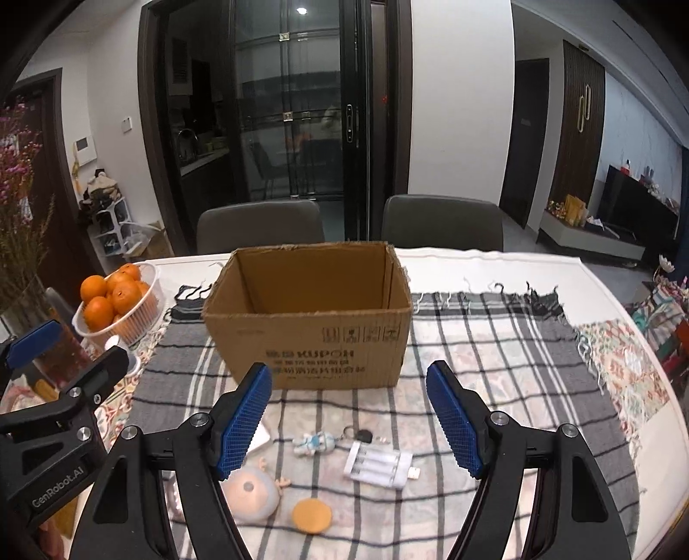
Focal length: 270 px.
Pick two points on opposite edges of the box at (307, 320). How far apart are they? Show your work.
Real size ≈ 20.4 cm
Opposite edges: (304, 245), (310, 389)
Apparent size = sqrt((310 - 304)^2 + (389 - 245)^2) = 144 px
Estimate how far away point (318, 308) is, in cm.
44.3
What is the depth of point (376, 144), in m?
1.33
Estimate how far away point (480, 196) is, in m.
1.36
